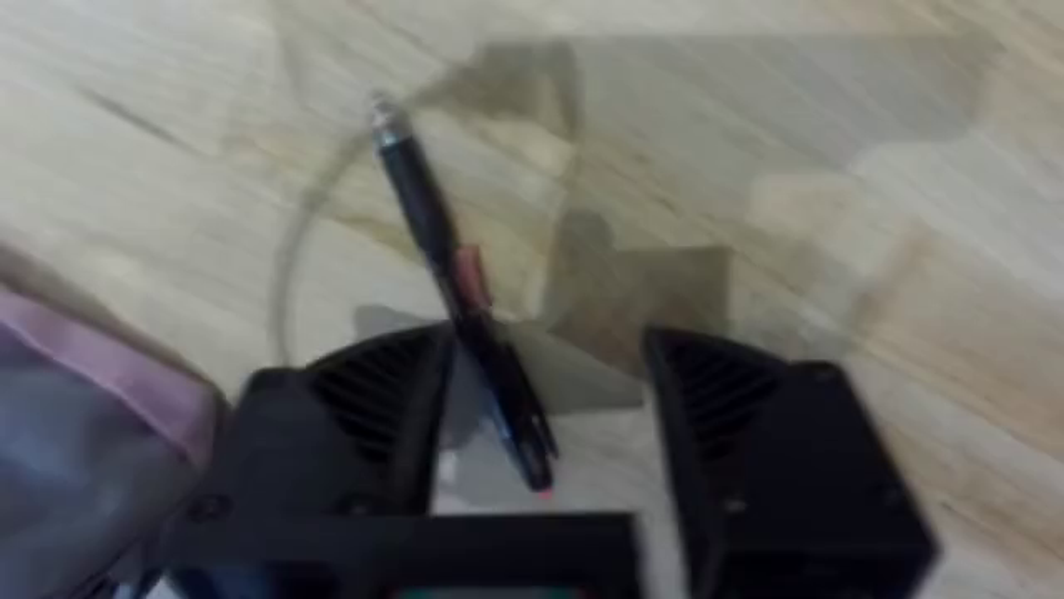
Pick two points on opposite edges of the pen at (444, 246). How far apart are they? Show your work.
True size ~ 14.3 cm
Endpoints: (378, 94), (549, 486)
Apparent size = sqrt((549 - 378)**2 + (486 - 94)**2) = 428 px
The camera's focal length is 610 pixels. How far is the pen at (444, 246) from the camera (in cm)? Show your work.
Depth = focal length * true size / apparent size = 610 * 14.3 / 428 = 20.4 cm
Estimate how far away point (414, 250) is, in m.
0.200
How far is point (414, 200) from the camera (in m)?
0.188
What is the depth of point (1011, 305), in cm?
20.2
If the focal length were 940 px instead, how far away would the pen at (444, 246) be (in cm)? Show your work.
Depth = focal length * true size / apparent size = 940 * 14.3 / 428 = 31.4 cm
